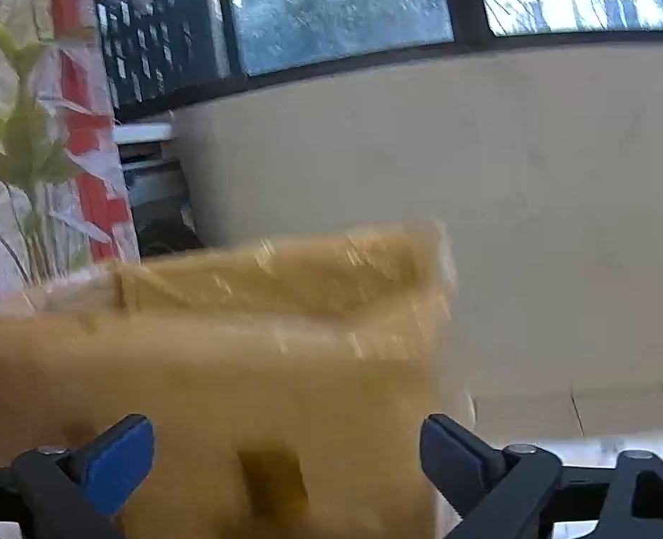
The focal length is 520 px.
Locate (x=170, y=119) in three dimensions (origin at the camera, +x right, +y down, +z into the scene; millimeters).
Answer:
(-486, -464, 1530)

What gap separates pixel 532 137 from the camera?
1295mm

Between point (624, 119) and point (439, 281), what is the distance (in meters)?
1.310

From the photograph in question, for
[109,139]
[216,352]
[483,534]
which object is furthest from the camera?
[109,139]

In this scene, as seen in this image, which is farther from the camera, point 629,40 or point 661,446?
point 629,40

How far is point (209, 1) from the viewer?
5.190 feet

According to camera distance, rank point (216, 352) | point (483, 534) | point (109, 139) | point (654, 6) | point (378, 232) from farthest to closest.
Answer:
1. point (654, 6)
2. point (109, 139)
3. point (378, 232)
4. point (216, 352)
5. point (483, 534)

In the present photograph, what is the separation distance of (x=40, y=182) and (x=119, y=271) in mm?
391

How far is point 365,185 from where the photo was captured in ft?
4.703

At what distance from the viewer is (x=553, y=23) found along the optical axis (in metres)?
1.329

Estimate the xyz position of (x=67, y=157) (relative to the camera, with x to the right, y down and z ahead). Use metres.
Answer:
(-0.415, -0.183, 0.755)

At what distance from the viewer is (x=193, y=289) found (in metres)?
0.419

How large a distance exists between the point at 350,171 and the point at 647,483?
1.393 m

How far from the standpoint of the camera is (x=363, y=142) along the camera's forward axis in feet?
4.627

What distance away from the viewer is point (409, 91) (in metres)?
1.352

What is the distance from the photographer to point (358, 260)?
381mm

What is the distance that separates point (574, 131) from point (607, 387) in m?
0.731

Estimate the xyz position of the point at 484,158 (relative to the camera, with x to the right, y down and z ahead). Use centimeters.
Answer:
(40.6, -29.2, 134.0)

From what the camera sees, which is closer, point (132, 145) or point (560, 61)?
point (560, 61)

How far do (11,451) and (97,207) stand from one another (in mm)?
621

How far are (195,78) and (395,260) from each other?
1513 mm

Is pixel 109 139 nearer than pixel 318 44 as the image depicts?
Yes

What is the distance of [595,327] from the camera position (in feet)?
4.457
